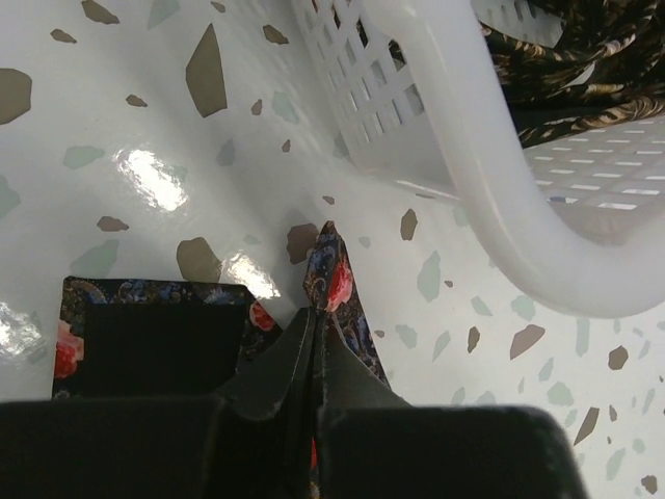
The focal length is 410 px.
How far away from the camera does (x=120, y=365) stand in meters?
0.131

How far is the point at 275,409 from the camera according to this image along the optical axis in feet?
0.216

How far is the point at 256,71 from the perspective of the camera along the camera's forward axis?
0.151 meters

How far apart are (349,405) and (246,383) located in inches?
0.96

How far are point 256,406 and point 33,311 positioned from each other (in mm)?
98

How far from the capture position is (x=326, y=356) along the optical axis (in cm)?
9.8

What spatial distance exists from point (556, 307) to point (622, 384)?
0.763 ft

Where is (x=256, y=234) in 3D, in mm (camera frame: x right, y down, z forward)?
(-31, -7, 152)

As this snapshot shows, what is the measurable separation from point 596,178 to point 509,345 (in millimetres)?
118

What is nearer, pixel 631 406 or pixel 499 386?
pixel 499 386

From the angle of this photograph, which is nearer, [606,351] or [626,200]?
[626,200]

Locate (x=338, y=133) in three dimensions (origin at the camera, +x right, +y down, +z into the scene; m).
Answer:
(0.000, -0.049, 0.165)

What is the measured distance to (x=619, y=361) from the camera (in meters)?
0.243

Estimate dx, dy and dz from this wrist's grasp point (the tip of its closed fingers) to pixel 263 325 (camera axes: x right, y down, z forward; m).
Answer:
(-0.020, 0.003, 0.002)

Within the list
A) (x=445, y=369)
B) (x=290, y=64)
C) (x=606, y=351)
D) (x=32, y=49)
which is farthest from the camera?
(x=606, y=351)

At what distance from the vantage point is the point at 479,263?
196 mm

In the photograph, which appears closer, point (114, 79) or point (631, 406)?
point (114, 79)

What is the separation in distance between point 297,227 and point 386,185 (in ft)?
0.145

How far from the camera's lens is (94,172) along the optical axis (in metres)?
0.130

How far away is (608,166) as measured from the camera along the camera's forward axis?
0.377ft

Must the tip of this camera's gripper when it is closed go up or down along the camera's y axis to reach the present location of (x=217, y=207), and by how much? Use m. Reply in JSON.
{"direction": "up", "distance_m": 0.041}

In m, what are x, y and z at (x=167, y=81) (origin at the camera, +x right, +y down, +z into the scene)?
(-0.059, -0.059, 0.139)

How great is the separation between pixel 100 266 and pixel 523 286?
0.413 feet

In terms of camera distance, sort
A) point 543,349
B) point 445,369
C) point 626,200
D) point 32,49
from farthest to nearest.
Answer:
1. point 543,349
2. point 445,369
3. point 32,49
4. point 626,200

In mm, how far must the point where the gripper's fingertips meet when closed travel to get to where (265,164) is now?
61

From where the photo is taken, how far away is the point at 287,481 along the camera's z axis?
0.062 metres

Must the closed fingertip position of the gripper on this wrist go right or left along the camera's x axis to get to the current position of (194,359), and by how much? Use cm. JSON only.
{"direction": "left", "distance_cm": 4.2}
